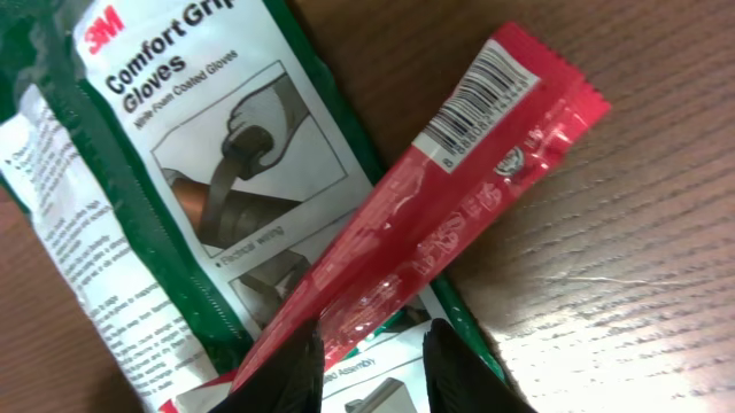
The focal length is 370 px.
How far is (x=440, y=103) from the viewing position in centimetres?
10.1

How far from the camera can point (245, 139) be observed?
0.11 metres

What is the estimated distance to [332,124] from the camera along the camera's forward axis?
105 mm

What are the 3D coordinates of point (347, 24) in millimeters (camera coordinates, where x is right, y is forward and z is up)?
(-6, 104, 51)

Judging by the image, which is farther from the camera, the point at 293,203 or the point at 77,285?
the point at 77,285

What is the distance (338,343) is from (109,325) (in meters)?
0.09

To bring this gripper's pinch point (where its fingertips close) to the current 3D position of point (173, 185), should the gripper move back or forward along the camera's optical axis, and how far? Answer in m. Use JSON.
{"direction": "forward", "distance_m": 0.019}

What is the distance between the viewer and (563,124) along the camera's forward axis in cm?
8.0

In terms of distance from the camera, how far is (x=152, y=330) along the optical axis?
0.13 m

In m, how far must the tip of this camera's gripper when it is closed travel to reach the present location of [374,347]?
0.02

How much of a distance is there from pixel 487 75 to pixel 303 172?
54 millimetres

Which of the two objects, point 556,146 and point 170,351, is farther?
point 170,351

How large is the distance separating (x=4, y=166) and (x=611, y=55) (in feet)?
0.69

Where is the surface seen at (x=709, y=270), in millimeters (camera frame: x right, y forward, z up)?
(85, 92, -16)

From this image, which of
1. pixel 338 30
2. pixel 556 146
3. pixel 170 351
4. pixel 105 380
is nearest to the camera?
pixel 556 146

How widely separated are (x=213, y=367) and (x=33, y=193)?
3.84 inches

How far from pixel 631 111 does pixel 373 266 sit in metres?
0.07

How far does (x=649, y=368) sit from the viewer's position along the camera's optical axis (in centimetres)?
10.1

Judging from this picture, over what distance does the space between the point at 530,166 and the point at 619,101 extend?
31 mm

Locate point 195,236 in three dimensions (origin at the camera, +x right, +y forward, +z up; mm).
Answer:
(-54, 115, -9)

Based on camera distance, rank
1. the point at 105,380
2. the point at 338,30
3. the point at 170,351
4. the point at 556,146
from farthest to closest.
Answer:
1. the point at 105,380
2. the point at 170,351
3. the point at 338,30
4. the point at 556,146

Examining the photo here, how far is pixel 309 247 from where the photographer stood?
0.11 metres

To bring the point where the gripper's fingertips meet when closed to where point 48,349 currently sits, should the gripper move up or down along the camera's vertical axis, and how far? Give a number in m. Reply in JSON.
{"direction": "down", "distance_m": 0.031}

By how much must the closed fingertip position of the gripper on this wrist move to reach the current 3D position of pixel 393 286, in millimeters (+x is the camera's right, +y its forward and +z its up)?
(7, 2, 13)

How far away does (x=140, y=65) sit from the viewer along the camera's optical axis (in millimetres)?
110

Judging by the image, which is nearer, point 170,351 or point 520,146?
point 520,146

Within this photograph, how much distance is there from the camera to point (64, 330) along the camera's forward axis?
0.535 ft
